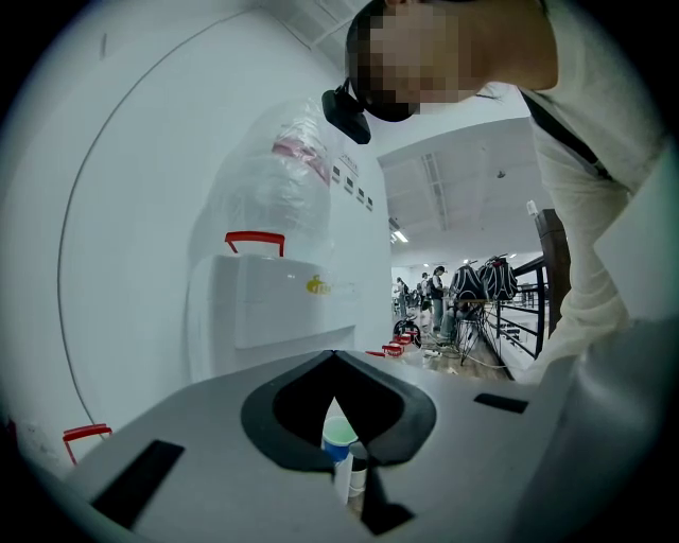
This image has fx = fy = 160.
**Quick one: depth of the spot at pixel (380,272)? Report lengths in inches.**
46.5 inches

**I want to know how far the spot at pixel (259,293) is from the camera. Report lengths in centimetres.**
18.0 centimetres

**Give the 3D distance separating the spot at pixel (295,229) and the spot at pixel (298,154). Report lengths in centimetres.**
16.0 centimetres

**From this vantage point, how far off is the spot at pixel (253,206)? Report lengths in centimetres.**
26.0 centimetres

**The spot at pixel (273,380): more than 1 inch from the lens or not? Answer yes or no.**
Yes

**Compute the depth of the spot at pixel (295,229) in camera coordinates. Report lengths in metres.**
0.306 metres

